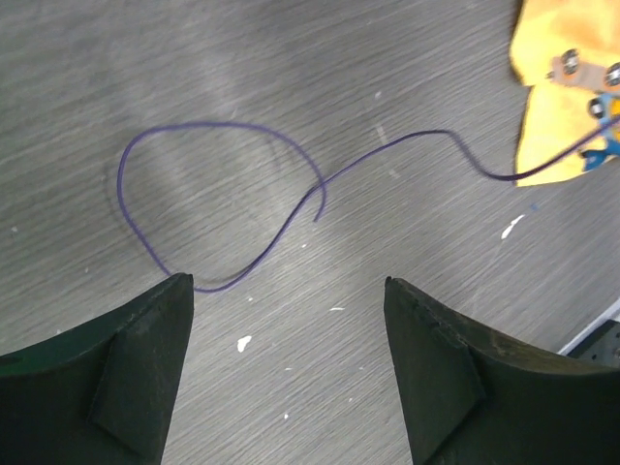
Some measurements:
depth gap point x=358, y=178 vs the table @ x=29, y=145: 85 mm
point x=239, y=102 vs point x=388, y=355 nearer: point x=239, y=102
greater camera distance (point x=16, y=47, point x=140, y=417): point x=16, y=47
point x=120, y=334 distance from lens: 89 mm
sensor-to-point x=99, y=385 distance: 77 mm
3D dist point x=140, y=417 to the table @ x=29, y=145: 143 mm
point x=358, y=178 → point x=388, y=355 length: 130 mm
